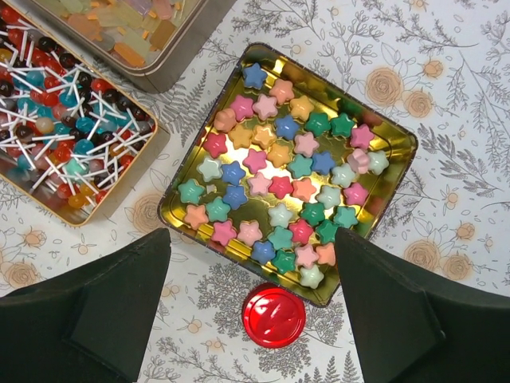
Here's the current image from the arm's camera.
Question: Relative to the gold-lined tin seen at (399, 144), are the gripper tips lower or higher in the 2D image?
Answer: lower

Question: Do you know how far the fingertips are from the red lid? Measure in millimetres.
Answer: 186

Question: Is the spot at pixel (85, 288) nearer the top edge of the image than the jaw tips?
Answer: no

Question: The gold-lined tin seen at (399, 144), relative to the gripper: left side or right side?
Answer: right

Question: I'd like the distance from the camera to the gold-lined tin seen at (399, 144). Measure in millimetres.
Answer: 285

